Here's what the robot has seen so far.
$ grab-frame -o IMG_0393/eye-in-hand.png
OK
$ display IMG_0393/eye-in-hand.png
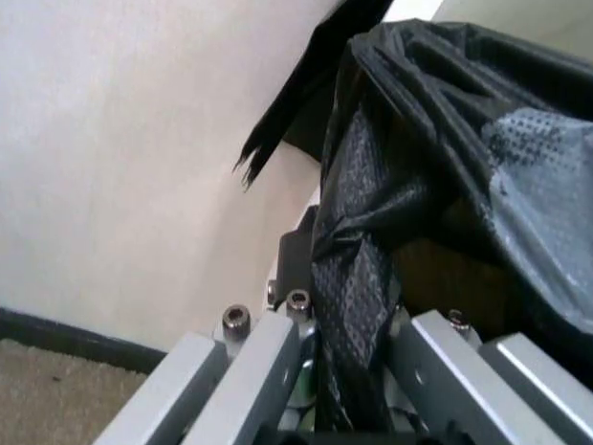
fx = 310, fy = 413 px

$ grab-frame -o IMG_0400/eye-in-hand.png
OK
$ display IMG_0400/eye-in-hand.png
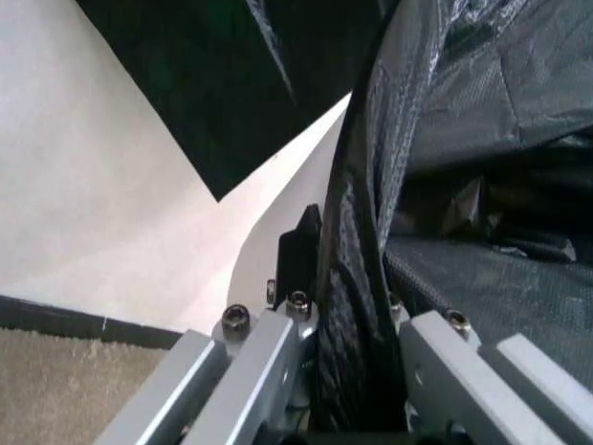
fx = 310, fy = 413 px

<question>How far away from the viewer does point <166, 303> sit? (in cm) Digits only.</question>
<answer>59.1</answer>
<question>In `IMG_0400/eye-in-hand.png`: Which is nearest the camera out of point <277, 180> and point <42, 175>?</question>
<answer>point <42, 175></answer>
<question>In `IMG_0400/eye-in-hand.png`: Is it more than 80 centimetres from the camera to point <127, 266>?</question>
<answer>nope</answer>
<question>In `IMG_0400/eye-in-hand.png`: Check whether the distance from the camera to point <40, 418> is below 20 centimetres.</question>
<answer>nope</answer>
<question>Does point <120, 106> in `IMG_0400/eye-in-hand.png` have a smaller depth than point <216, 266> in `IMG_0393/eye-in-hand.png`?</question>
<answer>yep</answer>
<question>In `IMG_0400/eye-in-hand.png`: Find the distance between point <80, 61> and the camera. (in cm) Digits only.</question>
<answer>27.6</answer>
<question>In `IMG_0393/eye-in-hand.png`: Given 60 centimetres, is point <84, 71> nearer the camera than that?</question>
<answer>yep</answer>
